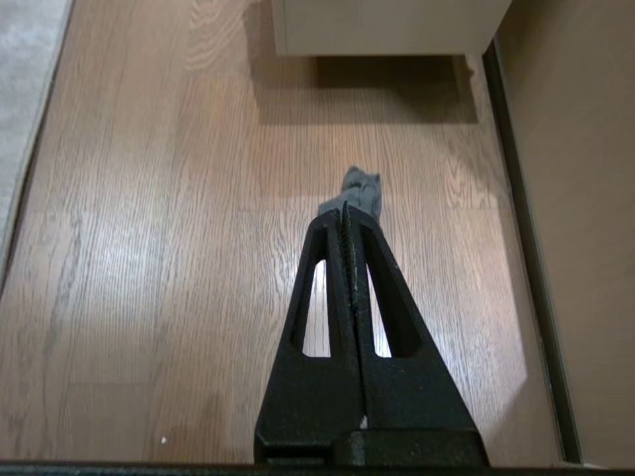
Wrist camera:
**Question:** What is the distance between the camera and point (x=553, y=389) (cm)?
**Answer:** 67.4 centimetres

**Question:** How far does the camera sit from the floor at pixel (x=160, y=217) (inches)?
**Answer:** 30.1 inches

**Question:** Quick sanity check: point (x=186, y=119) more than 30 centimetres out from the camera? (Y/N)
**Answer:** Y

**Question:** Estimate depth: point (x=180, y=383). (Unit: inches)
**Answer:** 26.2 inches

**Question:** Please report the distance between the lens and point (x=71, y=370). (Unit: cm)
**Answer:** 66.6 centimetres

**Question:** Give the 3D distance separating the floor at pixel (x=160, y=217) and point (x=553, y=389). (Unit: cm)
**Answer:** 71.9 centimetres

